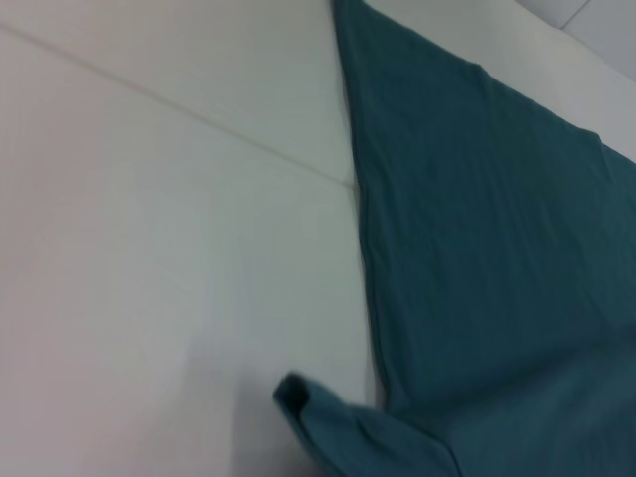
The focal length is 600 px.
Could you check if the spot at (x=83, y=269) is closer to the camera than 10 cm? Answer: no
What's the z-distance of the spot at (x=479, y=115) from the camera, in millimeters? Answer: Approximately 595 mm.
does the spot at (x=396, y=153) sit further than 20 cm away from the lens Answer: yes
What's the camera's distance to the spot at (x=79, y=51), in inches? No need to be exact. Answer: The spot at (x=79, y=51) sits about 14 in away.
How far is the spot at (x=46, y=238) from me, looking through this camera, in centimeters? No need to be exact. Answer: It's 27 cm away.
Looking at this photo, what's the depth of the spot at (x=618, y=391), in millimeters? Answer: It's 428 mm away.
